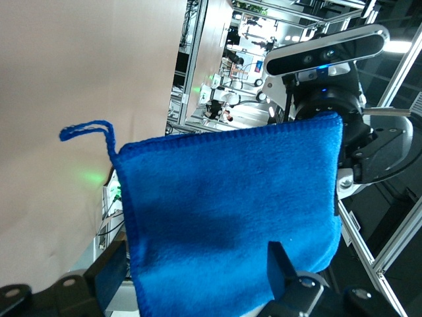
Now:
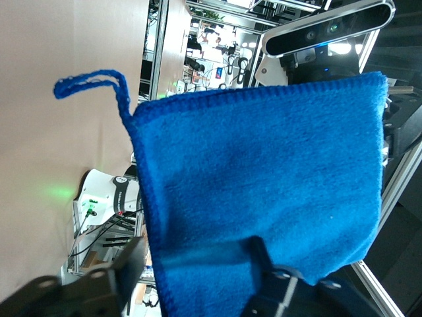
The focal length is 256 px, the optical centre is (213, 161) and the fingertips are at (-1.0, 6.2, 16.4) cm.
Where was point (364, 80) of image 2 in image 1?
[312, 124]
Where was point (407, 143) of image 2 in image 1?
[378, 171]
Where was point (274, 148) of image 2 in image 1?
[234, 179]
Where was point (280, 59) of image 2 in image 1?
[282, 78]
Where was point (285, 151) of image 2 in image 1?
[243, 182]
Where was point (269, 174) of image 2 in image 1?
[230, 200]
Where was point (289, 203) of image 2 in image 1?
[251, 227]
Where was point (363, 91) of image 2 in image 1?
[311, 133]
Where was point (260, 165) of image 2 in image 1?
[222, 193]
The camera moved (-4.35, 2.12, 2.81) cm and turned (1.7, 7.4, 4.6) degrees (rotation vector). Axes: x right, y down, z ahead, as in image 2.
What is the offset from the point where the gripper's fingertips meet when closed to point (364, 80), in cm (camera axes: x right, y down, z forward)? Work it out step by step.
Match in image 1: (312, 124)
Lens distortion: small
Corrected for the turn = (312, 124) rotated by (-1.7, -7.4, -4.6) degrees = (273, 127)
Shift in x = 273 - 364 = -91 px
Pixels from centre = 273 - 213 = 60 px
Depth = (focal length · move right - pixels from centre · move ahead) / shift = (256 · (-4.35) - 60 · 2.81) / (-91) = (-1113.6 - 168.6) / (-91) = -1282.2 / (-91) = 14.1 cm
Right of the camera = (x - centre x) · depth / focal length = (364 - 213) · 14.1 / 256 = 8.3 cm
Down from the camera = (y - centre y) · depth / focal length = (80 - 161) · 14.1 / 256 = -4.5 cm
Offset = (right, down, depth) - fingertips = (8.3, -4.5, 14.1) - (-1.0, 6.2, 16.4) = (9.3, -10.7, -2.3) cm
Between the fingers? no
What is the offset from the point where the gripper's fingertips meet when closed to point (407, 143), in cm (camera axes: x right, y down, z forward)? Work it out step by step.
Match in image 1: (378, 171)
Lens distortion: small
Corrected for the turn = (378, 171) rotated by (-1.7, -7.4, -4.6) degrees = (335, 167)
Shift in x = 335 - 407 = -72 px
Pixels from centre = 335 - 213 = 122 px
Depth = (focal length · move right - pixels from centre · move ahead) / shift = (256 · (-4.35) - 122 · 2.81) / (-72) = (-1113.6 - 342.82) / (-72) = -1456.42 / (-72) = 20.2 cm
Right of the camera ≈ 15.5 cm
Down from the camera ≈ -1.4 cm
Offset = (right, down, depth) - fingertips = (15.5, -1.4, 20.2) - (-1.0, 6.2, 16.4) = (16.5, -7.6, 3.8) cm
Between the fingers? no
